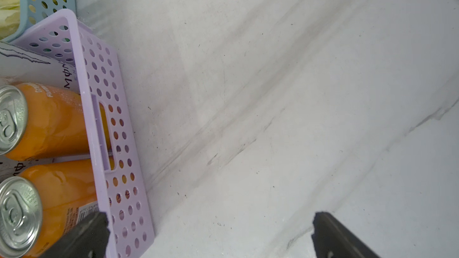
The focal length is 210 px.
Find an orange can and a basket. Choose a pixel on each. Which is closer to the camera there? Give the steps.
Orange can: pixel (31, 121), depth ≈ 17.1 cm
Basket: pixel (40, 5), depth ≈ 25.3 cm
Compare the depths: 17.1 < 25.3
Answer: orange can
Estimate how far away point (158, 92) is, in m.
0.269
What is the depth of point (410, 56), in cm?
20.5
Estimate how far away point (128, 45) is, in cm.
29.0
